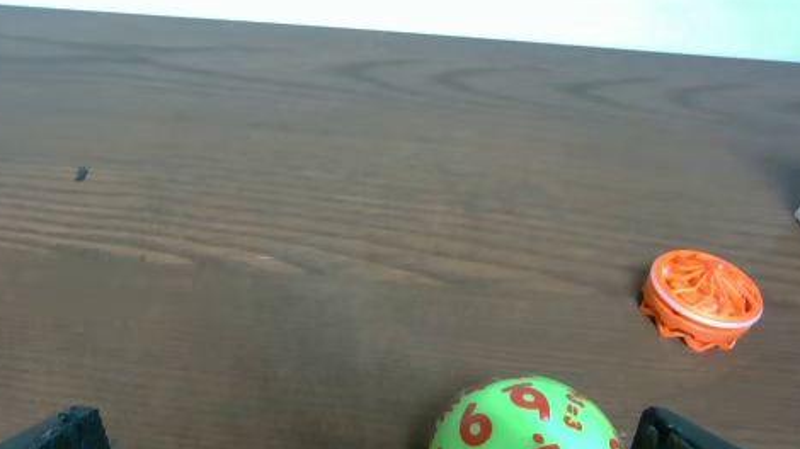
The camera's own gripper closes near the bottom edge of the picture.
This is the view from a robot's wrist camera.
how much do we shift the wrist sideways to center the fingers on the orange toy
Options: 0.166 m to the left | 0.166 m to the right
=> 0.166 m to the right
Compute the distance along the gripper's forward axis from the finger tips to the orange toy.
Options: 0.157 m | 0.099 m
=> 0.157 m
